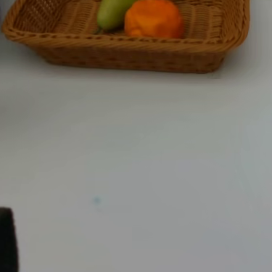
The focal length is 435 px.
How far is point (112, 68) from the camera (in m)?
0.57
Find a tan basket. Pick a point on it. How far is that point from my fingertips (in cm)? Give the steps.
Where the fingertips would meet: pixel (193, 228), depth ≈ 12.0 cm
Tan basket: pixel (225, 49), depth ≈ 49.4 cm
Ahead = object depth − fingertip depth = 49.4 − 12.0 = 37.4 cm
Right of the fingertips ≈ 5.0 cm
Down from the fingertips ≈ -10.7 cm
Distance = √(ahead² + right² + down²) = √(37.4² + 5.0² + (-10.7)²) = 39.2 cm
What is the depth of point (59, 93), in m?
0.54
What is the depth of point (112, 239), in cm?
40.6
